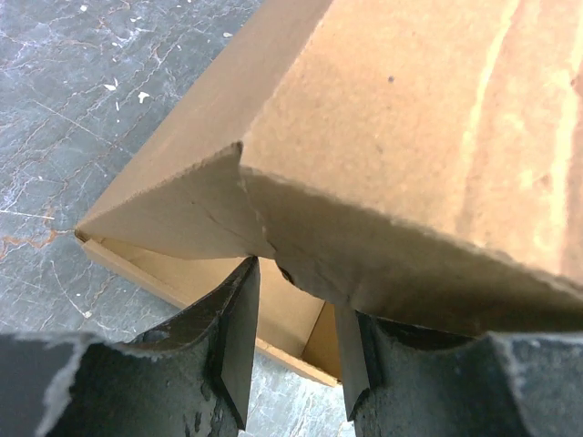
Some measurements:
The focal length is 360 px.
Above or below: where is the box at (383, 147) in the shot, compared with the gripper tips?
Above.
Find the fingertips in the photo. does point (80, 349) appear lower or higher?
Lower.
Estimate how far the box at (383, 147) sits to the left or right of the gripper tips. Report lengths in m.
0.016 meters to the right.
